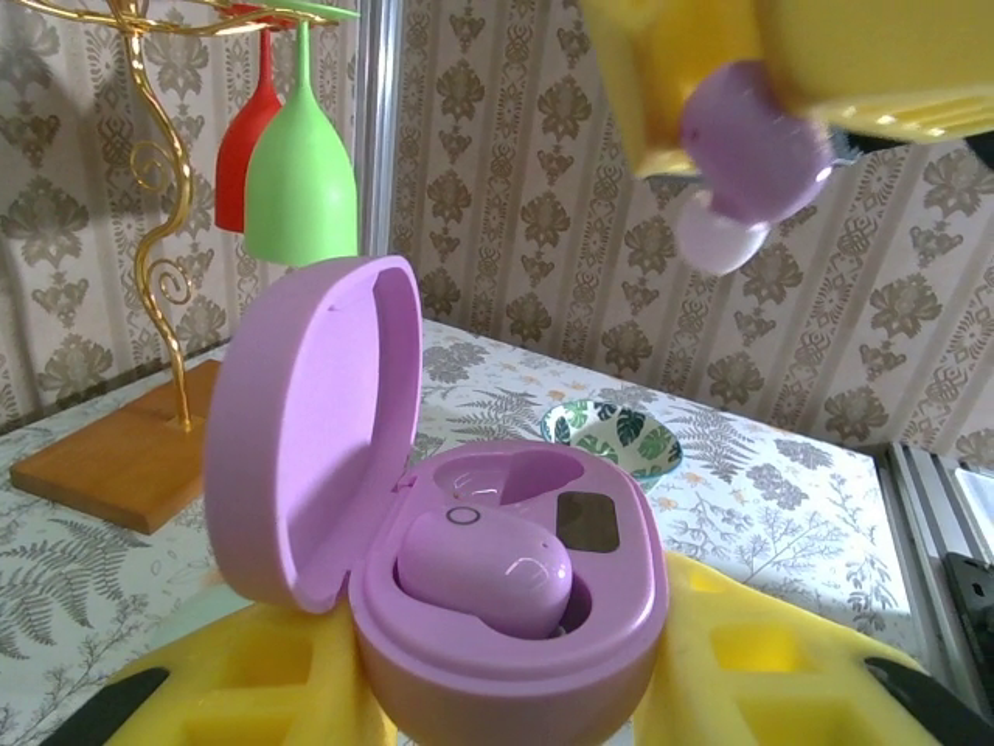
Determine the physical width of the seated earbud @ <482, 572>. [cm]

1.3 cm

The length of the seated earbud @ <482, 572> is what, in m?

0.020 m

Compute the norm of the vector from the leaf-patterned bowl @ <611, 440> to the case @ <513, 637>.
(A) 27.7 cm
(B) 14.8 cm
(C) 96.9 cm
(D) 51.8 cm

D

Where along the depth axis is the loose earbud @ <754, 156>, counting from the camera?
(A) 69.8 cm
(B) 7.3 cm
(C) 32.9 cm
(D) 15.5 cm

B

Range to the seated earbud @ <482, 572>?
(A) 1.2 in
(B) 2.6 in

B

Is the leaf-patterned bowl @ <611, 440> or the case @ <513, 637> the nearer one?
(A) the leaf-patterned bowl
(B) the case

B

